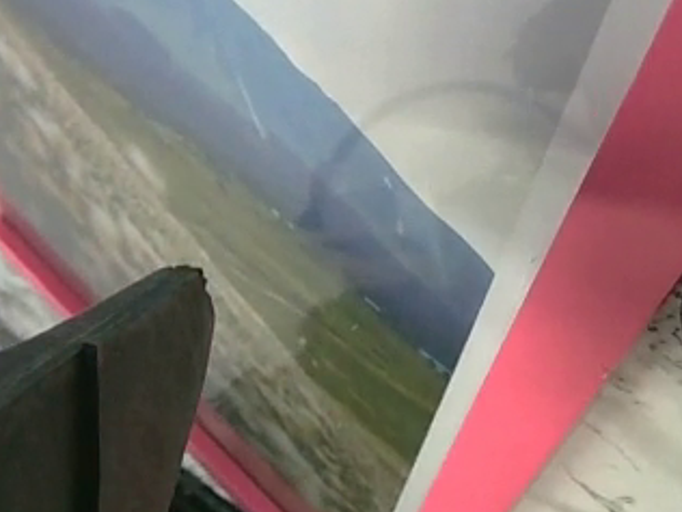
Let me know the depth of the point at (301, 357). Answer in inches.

~11.3 inches.

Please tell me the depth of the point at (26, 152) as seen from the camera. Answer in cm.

~38.2 centimeters.

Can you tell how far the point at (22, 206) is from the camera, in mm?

~441 millimeters.

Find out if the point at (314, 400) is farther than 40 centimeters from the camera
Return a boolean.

False

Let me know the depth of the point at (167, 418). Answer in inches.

~5.3 inches.

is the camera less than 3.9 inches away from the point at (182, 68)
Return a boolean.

False

